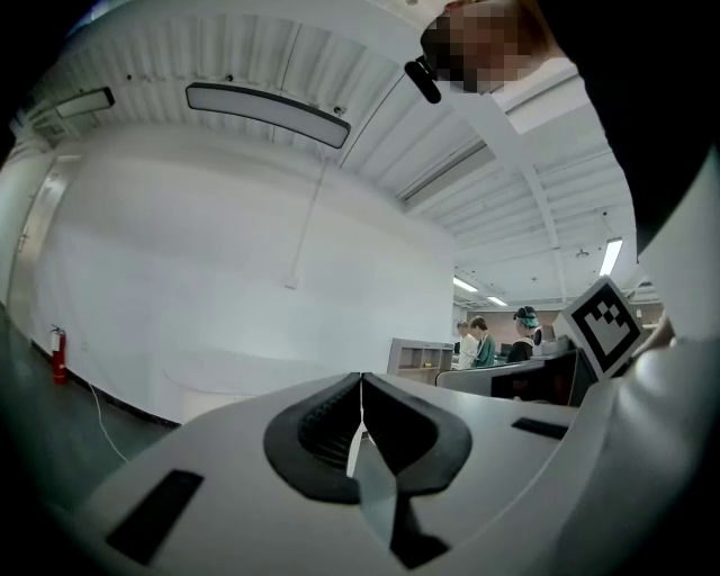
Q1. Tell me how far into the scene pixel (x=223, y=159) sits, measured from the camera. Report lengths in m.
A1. 1.0

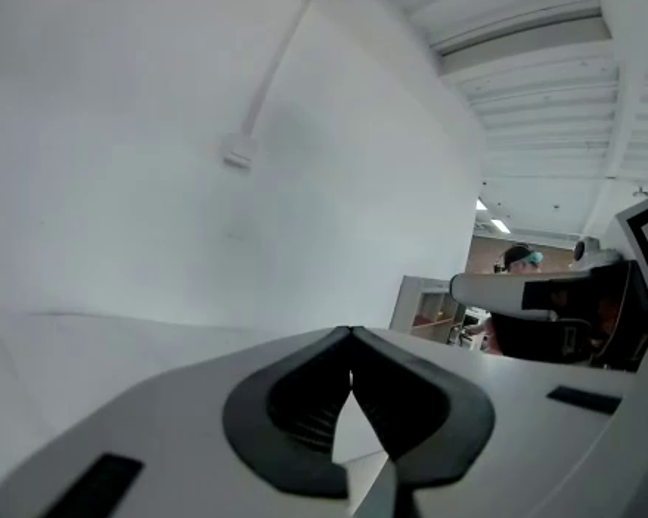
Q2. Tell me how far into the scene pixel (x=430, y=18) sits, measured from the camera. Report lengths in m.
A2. 0.8

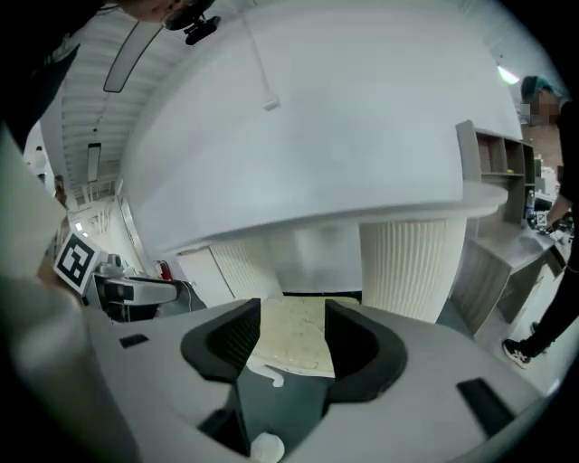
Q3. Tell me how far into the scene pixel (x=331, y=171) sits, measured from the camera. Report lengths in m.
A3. 0.7

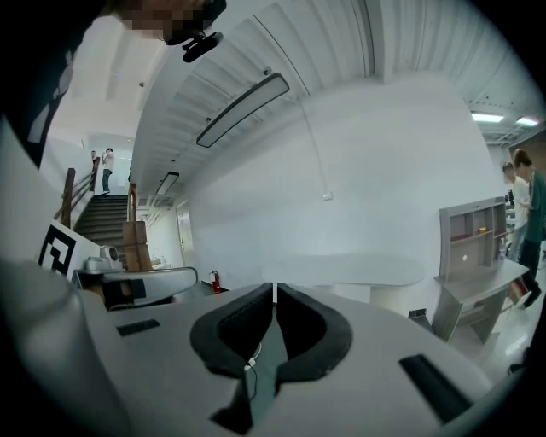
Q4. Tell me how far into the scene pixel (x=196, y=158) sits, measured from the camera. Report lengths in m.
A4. 2.2

